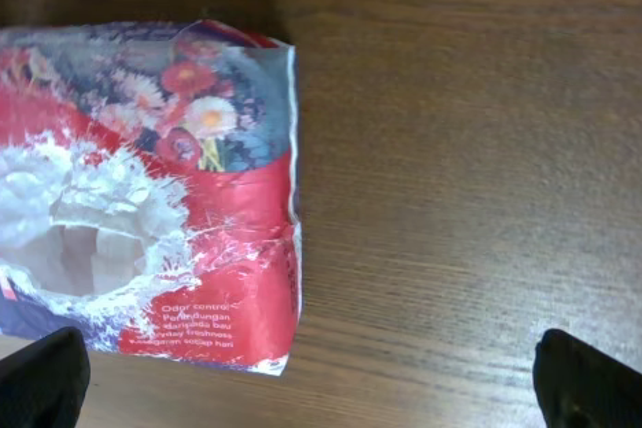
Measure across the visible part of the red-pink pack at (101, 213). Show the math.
True size ≈ 11.3 cm
Opposite edges: (97, 26), (105, 350)
Size in the image = √((105 - 97)² + (350 - 26)²) = 324 px
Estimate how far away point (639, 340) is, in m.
0.190
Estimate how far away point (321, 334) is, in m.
0.219
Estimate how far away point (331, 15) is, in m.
0.169
